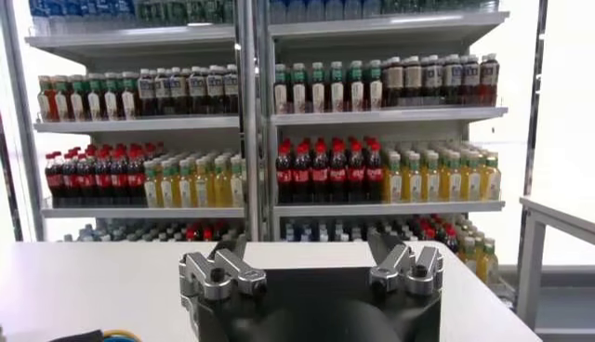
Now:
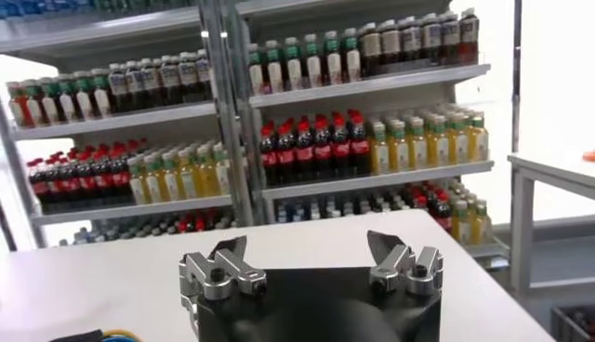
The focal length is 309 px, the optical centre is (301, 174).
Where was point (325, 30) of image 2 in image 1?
[351, 59]
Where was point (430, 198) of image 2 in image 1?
[438, 231]
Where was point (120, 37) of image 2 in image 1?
[153, 45]
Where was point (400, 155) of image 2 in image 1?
[413, 186]
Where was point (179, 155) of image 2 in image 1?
[197, 163]
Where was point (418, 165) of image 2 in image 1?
[430, 198]
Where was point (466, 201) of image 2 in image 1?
[473, 238]
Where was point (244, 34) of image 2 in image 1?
[272, 55]
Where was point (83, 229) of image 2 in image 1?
[88, 226]
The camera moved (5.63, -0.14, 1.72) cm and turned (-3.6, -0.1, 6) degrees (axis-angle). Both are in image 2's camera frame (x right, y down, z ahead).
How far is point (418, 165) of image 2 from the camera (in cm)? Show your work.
In image 1: (430, 198)
Lens distortion: small
Corrected for the turn = (430, 198) rotated by (3.6, 0.1, -6) degrees = (431, 165)
Disparity in x = 431 - 418 = 13 px
Pixels from centre = 431 - 301 = 130 px
Depth = (focal length * move right - pixels from centre * move ahead) / disparity = (309 * 5.63 - 130 * 1.72) / 13 = (1739.67 - 223.6) / 13 = 1516.07 / 13 = 116.6 cm
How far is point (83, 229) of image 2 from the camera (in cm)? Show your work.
In image 1: (88, 226)
Lens distortion: small
Corrected for the turn = (88, 226) rotated by (3.6, 0.1, -6) degrees = (97, 228)
Disparity in x = 97 - 83 = 14 px
Pixels from centre = 97 - 301 = -204 px
Depth = (focal length * move right - pixels from centre * move ahead) / disparity = (309 * 5.63 - (-204) * 1.72) / 14 = (1739.67 - (-350.88)) / 14 = 2090.55 / 14 = 149.3 cm
